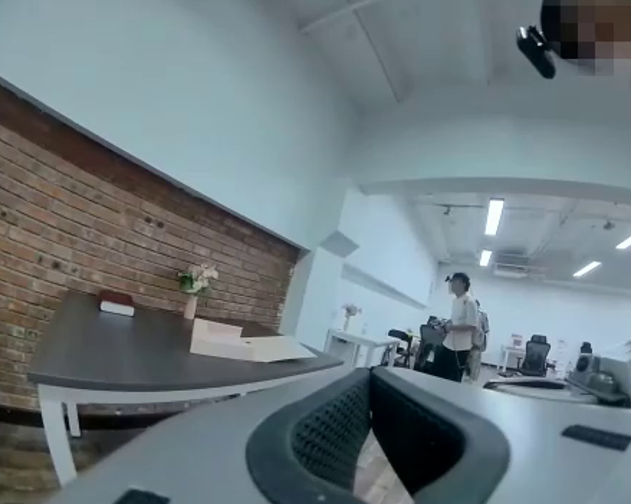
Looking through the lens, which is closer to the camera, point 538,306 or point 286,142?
point 286,142

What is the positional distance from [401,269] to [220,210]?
2.948m

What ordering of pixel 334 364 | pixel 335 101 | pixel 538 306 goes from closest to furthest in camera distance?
pixel 334 364 → pixel 335 101 → pixel 538 306

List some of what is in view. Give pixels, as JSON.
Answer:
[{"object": "person", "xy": [460, 322]}]

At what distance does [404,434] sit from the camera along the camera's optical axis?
0.224ft

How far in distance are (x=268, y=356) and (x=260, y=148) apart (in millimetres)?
1248

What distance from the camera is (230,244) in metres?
1.471

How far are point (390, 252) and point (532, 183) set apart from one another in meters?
2.125

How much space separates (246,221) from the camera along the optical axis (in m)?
1.548

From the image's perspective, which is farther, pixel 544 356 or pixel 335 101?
pixel 544 356

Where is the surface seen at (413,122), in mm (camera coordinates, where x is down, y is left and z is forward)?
(-1230, -842, 1724)

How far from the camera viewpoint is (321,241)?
1818 mm

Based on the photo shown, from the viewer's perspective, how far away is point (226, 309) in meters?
1.458

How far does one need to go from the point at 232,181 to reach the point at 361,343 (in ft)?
5.673

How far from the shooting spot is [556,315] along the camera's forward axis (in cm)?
310.1

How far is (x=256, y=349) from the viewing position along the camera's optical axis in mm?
956

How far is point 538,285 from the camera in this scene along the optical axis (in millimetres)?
3634

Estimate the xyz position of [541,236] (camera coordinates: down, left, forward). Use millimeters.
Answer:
(-425, -4425, 2869)
